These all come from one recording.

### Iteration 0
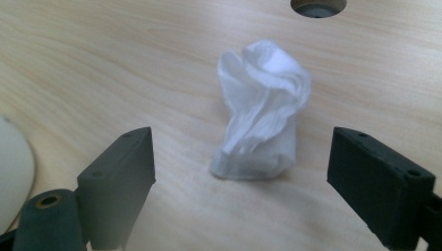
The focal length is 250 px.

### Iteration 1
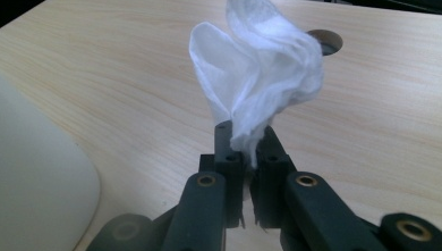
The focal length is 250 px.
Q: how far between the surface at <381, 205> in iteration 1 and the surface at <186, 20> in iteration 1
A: The distance is about 32.6 cm.
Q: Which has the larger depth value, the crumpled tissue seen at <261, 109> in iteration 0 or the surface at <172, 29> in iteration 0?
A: The surface at <172, 29> in iteration 0 is further.
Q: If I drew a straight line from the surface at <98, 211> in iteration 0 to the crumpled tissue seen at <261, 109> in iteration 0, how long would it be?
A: Looks like 9.6 cm.
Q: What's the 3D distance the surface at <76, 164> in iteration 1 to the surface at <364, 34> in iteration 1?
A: Just about 32.0 cm.
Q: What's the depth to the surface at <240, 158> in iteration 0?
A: 13.4 cm, roughly.
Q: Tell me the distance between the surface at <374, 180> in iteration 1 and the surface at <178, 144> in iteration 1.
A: Close to 16.3 cm.
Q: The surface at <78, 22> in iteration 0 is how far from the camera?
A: About 27.5 cm.
